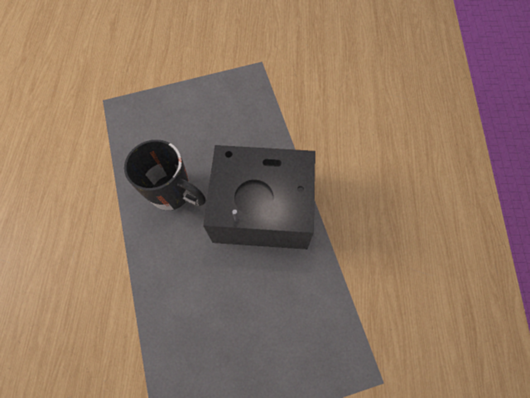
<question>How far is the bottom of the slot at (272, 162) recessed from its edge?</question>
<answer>1.1 centimetres</answer>
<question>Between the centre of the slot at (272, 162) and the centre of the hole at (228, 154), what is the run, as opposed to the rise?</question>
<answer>5.8 centimetres</answer>
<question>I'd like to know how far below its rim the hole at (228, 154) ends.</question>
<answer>1.2 centimetres</answer>
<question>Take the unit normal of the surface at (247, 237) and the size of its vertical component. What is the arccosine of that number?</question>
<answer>90 deg</answer>
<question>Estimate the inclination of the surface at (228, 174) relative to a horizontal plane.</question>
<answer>0 deg</answer>
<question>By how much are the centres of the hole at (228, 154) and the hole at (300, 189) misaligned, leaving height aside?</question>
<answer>10.5 centimetres</answer>
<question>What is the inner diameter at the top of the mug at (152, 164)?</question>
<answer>6.6 centimetres</answer>
